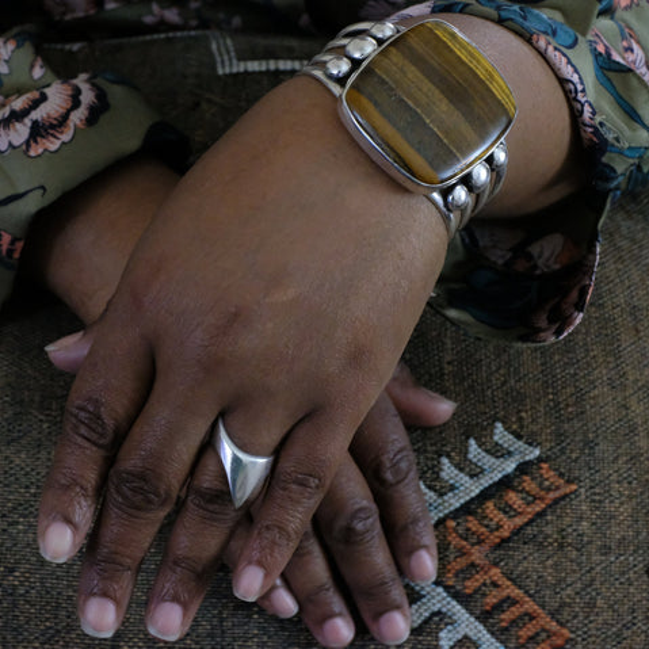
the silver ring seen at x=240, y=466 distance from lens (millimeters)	315
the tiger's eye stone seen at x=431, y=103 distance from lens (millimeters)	310
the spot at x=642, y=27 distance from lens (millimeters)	397
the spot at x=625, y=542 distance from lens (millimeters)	380
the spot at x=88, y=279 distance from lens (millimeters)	373
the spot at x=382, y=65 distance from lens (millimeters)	312
